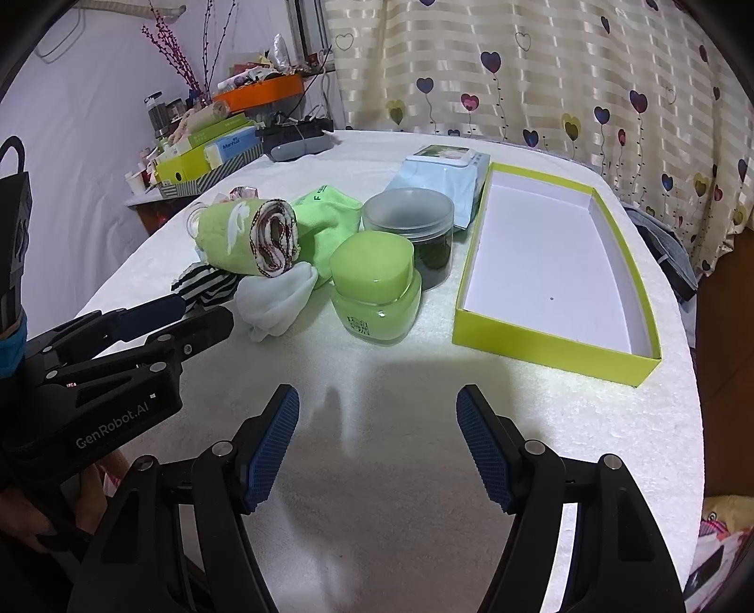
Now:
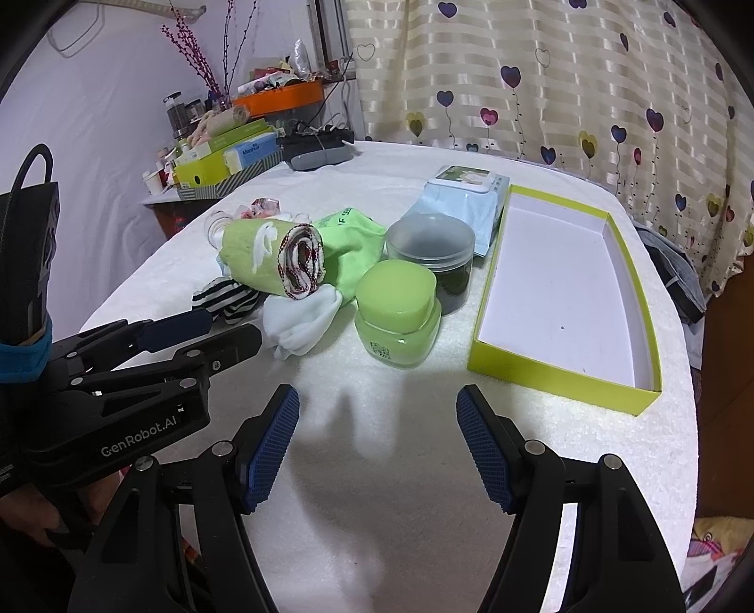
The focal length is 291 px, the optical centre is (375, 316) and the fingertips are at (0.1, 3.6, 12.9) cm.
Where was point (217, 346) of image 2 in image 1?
[189, 331]
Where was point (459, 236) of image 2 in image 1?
[438, 207]
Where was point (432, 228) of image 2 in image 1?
[409, 201]
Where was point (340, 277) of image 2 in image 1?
[316, 255]
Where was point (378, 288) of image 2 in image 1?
[353, 258]
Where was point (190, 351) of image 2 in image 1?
[161, 335]
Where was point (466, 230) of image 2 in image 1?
[445, 201]
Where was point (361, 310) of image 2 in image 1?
[337, 284]
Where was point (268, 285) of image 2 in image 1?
[243, 266]
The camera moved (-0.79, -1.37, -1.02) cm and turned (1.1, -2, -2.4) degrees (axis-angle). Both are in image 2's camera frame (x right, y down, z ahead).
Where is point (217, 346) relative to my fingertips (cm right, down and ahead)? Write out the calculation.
Same point in image 1: (189, 331)
Lens distortion: too large to triangulate
Depth by eye: about 12.8 cm
Right of the camera: about -7.8 cm
Down from the camera: about 1.5 cm
From the fingertips = (right, down, depth) - fingertips = (-7.8, 1.5, 12.8) - (0.1, 3.6, 12.9) = (-7.9, -2.1, -0.1) cm
Would closing now pinch that exact spot? no
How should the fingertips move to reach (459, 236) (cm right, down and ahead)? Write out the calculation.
Same point in image 1: (438, 207)
Lens distortion: too large to triangulate
Depth by eye: about 21.2 cm
Right of the camera: about 6.5 cm
Down from the camera: about -6.1 cm
From the fingertips = (right, down, depth) - fingertips = (6.5, -6.1, 21.2) - (0.1, 3.6, 12.9) = (6.4, -9.7, 8.3) cm
Would closing now pinch that exact spot? no
